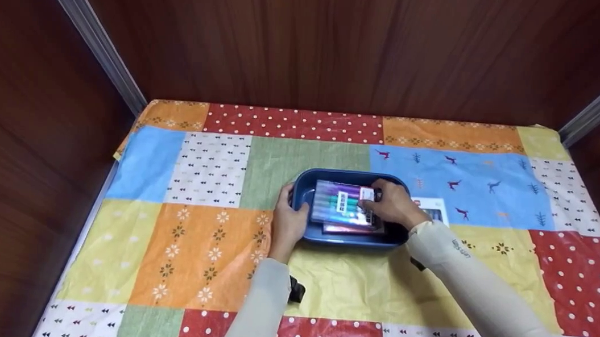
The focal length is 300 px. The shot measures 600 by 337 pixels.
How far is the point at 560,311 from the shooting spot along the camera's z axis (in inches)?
22.00

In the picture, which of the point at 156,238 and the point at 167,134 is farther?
the point at 167,134

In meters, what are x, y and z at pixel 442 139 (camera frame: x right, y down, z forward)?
(0.377, -0.076, 0.786)

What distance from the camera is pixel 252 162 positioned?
737 mm

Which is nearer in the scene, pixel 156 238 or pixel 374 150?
pixel 156 238

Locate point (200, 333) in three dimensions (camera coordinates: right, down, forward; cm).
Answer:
(-18.0, 30.0, 53.6)

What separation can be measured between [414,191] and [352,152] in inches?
6.94

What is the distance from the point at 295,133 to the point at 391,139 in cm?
25.5

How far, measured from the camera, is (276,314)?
47.1cm

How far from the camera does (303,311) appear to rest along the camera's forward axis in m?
0.556

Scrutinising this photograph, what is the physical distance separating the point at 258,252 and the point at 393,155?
16.07 inches

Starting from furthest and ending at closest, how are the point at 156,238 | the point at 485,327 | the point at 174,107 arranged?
the point at 174,107
the point at 156,238
the point at 485,327

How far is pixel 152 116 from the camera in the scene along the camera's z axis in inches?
31.33

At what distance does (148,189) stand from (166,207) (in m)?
0.065

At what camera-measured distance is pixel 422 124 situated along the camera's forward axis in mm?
814

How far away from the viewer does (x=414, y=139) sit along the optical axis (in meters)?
0.787

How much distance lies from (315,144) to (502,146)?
0.483m

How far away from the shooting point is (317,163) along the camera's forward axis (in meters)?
0.737

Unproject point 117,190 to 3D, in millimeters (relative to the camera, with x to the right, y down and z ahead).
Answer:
(-412, 50, 683)

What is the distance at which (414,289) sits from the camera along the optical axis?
57.6 centimetres

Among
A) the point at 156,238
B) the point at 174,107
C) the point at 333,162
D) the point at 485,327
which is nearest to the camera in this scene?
the point at 485,327

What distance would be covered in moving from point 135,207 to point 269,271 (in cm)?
36.4
